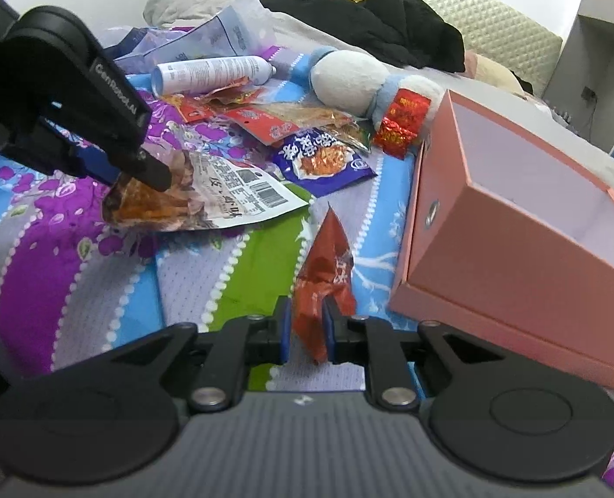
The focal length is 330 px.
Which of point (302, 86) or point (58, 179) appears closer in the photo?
point (58, 179)

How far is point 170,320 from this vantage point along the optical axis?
0.618 ft

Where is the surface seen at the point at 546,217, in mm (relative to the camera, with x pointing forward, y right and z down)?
(427, 396, -44)

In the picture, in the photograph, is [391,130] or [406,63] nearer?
[391,130]

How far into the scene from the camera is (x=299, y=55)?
1.830 ft

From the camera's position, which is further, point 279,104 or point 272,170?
point 279,104

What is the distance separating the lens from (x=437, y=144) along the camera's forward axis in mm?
307

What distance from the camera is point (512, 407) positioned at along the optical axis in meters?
0.05

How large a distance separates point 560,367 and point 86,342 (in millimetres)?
380

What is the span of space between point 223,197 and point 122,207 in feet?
0.30

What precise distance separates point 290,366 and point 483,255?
141mm

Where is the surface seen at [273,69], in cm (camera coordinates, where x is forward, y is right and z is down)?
(53.0, -6.2, -33.0)

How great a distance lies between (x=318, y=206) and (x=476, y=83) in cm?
84.7

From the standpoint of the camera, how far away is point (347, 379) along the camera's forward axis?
0.637 ft

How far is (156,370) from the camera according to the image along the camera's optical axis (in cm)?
6.4

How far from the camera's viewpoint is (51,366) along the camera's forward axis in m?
0.14

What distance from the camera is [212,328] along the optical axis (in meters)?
0.19

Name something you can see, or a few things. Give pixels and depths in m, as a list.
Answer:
- open pink box [514, 235]: 0.171 m
- blue-white plush toy [355, 77]: 0.434 m
- white spray can [212, 71]: 0.432 m
- small red snack packet [323, 271]: 0.232 m
- blue-purple packet [321, 159]: 0.368 m
- red foil packet [402, 124]: 0.422 m
